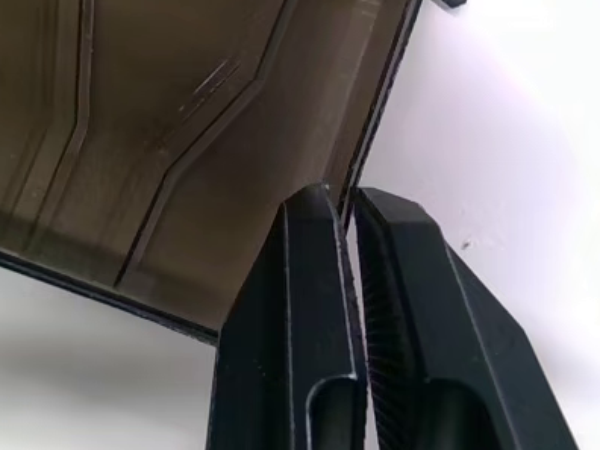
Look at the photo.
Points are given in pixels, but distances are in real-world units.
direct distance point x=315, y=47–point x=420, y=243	6.0 cm.
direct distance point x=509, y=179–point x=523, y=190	0.6 cm.
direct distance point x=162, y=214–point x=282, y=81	3.6 cm.
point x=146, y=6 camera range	10.8 cm.
